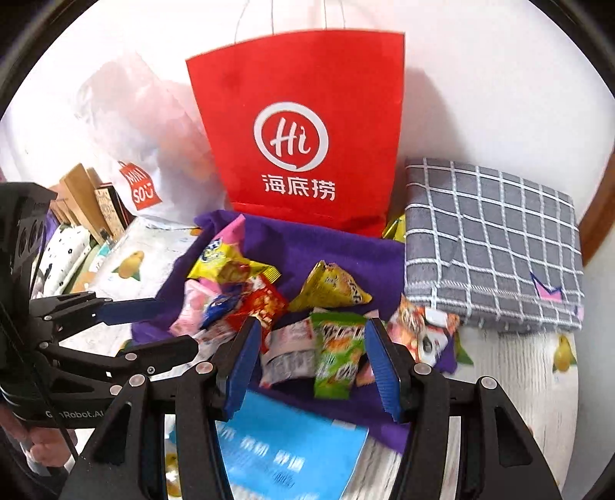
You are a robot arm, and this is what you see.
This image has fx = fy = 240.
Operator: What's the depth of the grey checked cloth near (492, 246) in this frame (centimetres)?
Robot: 24.0
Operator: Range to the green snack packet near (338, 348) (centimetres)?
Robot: 18.6
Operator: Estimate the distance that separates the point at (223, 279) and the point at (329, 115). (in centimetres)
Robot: 20.5
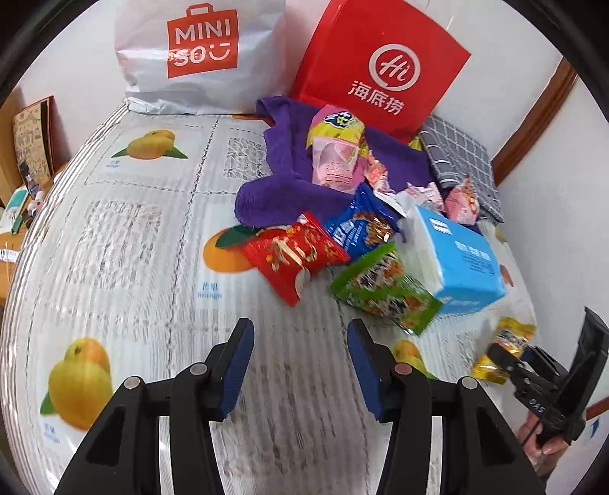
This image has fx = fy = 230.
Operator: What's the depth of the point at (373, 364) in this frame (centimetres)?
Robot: 7.9
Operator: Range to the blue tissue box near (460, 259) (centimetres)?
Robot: 17.8
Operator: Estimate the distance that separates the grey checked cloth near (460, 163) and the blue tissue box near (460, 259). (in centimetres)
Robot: 37.4
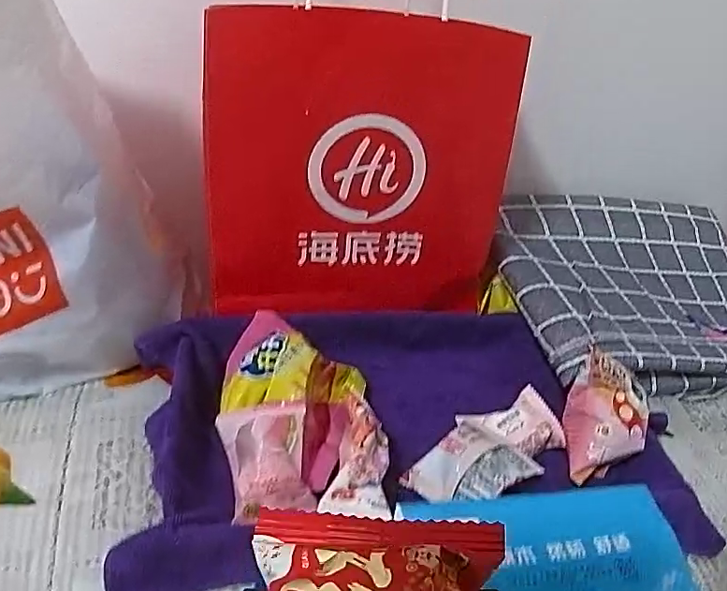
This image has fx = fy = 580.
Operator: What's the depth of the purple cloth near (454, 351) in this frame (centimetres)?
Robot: 47.8
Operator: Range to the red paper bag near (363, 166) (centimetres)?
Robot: 40.9
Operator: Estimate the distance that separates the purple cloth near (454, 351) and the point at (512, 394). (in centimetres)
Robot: 6.3
